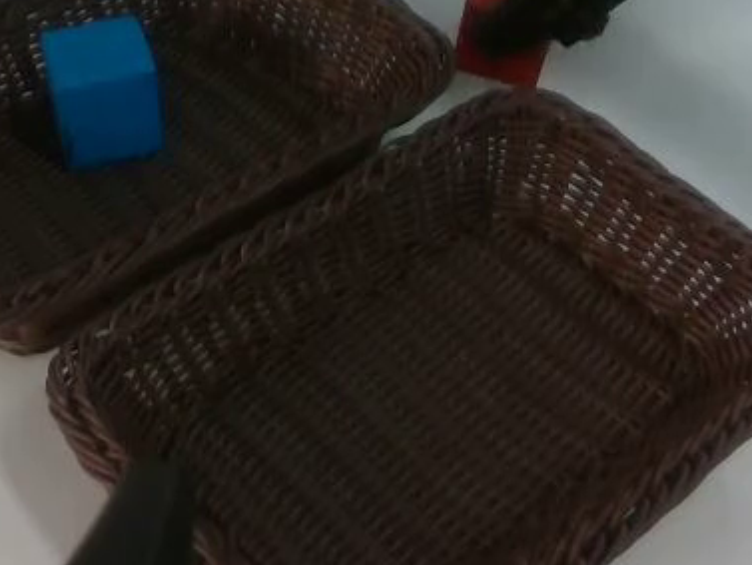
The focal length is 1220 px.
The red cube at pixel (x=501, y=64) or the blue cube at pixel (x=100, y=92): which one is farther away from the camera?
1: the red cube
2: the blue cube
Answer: 1
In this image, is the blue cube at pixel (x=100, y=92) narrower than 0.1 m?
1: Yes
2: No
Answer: 1
